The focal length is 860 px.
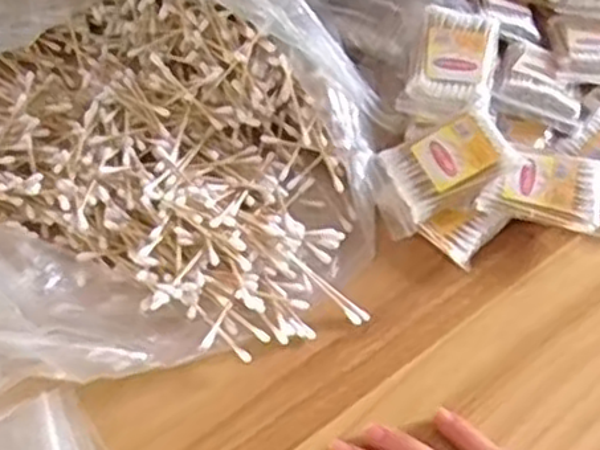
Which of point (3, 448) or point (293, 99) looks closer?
point (3, 448)

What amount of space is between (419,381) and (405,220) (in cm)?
10.5

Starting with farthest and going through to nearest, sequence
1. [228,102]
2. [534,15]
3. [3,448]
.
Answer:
1. [534,15]
2. [228,102]
3. [3,448]

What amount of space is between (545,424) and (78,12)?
1.450 feet

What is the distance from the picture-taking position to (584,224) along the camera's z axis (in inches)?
21.59

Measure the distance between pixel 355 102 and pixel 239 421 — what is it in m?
0.226

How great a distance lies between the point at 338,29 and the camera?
0.624 m

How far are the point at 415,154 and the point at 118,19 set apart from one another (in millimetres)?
252

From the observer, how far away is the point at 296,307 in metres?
0.526

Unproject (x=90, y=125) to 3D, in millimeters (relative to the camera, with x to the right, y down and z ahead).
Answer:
(-142, -68, 579)

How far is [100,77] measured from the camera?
0.620 m

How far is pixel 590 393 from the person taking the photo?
20.17 inches

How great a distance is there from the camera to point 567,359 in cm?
52.3

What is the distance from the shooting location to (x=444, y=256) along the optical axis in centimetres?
55.9

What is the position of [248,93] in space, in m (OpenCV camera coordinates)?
(-0.036, -0.092, 0.602)

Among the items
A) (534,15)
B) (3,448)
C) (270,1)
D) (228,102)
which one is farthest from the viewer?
(534,15)

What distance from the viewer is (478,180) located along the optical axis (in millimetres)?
554

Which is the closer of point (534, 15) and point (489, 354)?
point (489, 354)

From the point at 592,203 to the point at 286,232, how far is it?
19.6cm

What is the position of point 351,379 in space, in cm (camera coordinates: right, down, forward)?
(3.1, 9.2, 51.5)

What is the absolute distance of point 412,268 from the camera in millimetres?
559

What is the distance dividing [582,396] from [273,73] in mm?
294
